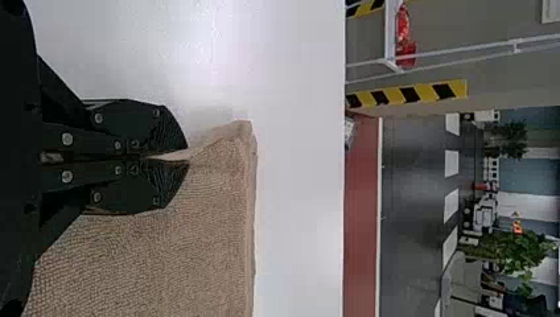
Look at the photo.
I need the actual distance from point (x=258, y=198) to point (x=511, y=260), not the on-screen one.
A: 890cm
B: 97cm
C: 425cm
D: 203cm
A

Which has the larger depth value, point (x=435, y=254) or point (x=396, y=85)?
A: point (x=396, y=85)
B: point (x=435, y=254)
B

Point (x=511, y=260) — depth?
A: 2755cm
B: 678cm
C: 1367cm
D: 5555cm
B

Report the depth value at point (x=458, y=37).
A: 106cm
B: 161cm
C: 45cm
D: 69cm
B

